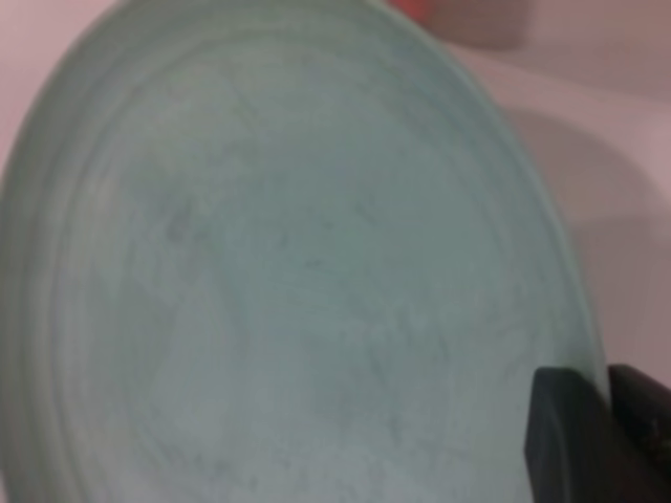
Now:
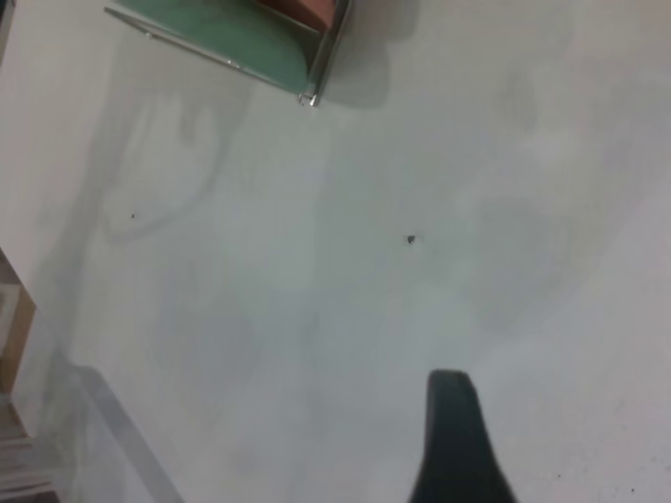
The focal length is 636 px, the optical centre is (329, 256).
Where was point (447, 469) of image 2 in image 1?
on the gripper
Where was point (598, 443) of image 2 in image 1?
out of view
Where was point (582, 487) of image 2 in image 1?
out of view
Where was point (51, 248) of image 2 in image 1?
out of view
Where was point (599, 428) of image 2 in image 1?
out of view
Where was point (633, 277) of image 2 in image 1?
out of view
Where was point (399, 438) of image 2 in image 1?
out of view
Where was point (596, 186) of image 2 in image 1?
out of view
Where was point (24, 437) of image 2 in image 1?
out of view
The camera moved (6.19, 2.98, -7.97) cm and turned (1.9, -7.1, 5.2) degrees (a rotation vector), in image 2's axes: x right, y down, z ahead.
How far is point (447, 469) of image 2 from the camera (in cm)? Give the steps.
Same point in image 1: it moves with the camera, so can't triangulate
Depth ~ 9.0 cm
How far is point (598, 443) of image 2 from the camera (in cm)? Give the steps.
Same point in image 1: out of view, so can't triangulate
Depth ~ 24.8 cm
